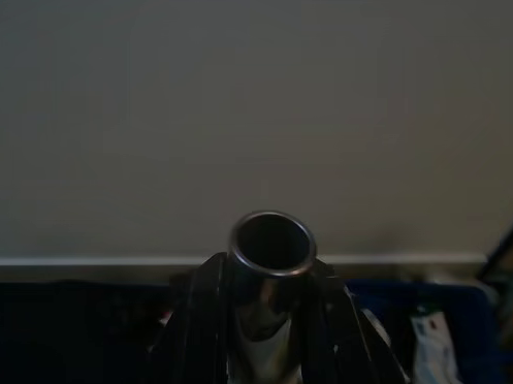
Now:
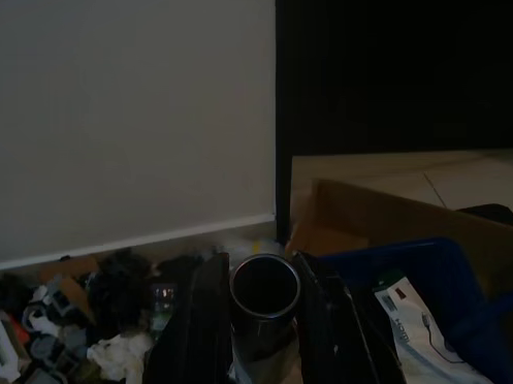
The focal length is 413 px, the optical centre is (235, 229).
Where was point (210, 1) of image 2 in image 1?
out of view
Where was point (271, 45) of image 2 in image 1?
out of view
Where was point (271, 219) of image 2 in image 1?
[484, 261]
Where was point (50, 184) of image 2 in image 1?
[310, 195]
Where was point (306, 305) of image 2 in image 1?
on the gripper
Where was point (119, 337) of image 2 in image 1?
hidden
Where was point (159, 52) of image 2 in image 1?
[507, 90]
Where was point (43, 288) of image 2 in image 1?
hidden
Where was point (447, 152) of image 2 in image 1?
out of view
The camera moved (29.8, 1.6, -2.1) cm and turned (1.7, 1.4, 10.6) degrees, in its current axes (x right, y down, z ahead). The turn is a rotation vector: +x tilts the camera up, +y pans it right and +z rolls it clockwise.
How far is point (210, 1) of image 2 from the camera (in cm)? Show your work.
Same point in image 1: out of view, so can't triangulate
Depth by eye ≈ 39.0 cm
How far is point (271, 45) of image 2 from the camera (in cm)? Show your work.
Same point in image 1: out of view, so can't triangulate
Depth by eye ≈ 43.6 cm
